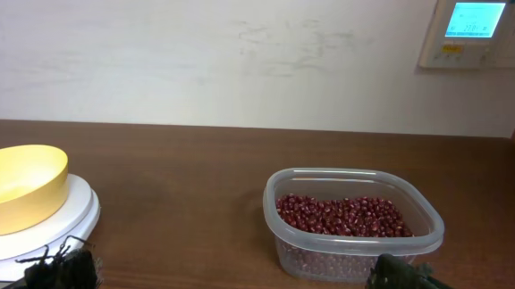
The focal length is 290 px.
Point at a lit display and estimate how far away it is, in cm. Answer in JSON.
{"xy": [474, 25], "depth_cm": 50.8}
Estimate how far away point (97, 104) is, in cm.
61.5
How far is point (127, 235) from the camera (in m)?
0.342
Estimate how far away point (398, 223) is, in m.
0.305
